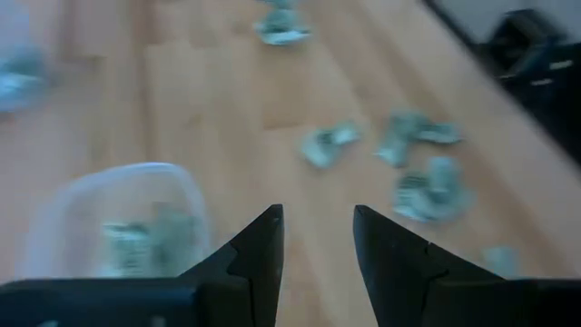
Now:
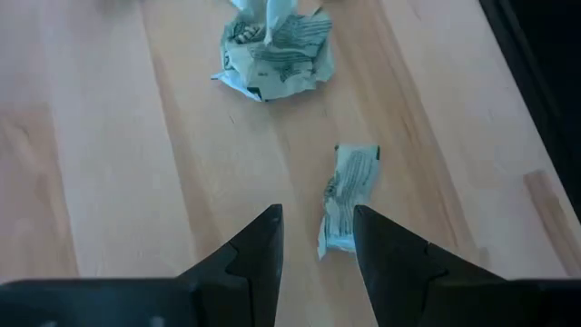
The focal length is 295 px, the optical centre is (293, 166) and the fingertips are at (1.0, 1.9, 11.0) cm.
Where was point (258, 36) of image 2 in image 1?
[422, 182]
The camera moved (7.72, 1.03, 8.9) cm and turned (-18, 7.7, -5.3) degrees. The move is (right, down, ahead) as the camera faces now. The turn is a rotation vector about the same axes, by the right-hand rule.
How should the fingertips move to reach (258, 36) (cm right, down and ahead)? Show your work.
Match in image 1: (422, 182)
Lens distortion: small
Corrected for the turn = (422, 182) rotated by (18, -7.7, 5.3) degrees = (382, 99)
Shift in x = 382 - 258 = 124 px
Pixels from centre = 382 - 293 = 89 px
Depth = (focal length * move right - pixels from centre * move ahead) / shift = (295 * 7.72 - 89 * 8.9) / 124 = (2277.4 - 792.1) / 124 = 1485.3 / 124 = 12.0 cm
Right of the camera = (x - centre x) * depth / focal length = (258 - 293) * 12.0 / 295 = -1.4 cm
Down from the camera = (y - centre y) * depth / focal length = (36 - 166) * 12.0 / 295 = -5.3 cm
Offset = (right, down, depth) - fingertips = (-1.4, -5.3, 12.0) - (1.0, 1.9, 11.0) = (-2.4, -7.2, 1.0) cm
Between the fingers? no
